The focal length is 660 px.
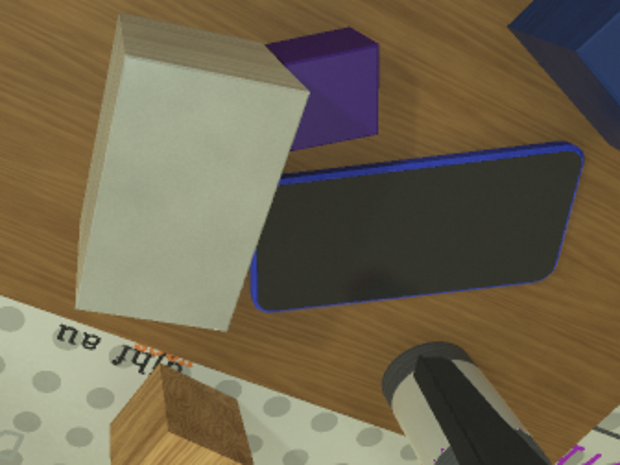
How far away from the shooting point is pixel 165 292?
22.3 cm

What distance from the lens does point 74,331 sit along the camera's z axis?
0.30m

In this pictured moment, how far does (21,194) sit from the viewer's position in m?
0.26

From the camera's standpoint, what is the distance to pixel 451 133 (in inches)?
12.15

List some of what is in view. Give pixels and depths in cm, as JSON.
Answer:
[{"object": "block", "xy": [181, 172], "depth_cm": 20.5}, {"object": "cube", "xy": [333, 85], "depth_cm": 24.8}, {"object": "phone", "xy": [416, 227], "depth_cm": 31.6}]
